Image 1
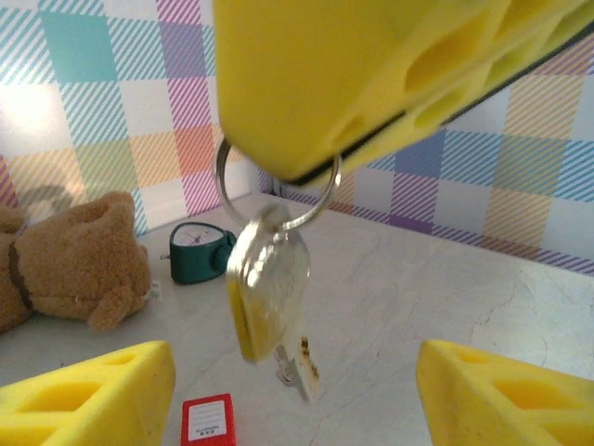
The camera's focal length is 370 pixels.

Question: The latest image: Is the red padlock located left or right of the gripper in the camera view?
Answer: left

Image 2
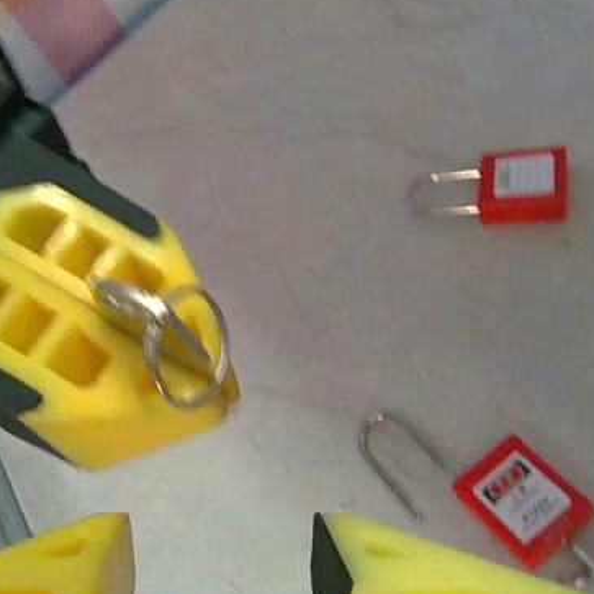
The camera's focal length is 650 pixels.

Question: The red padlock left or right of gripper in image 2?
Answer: right

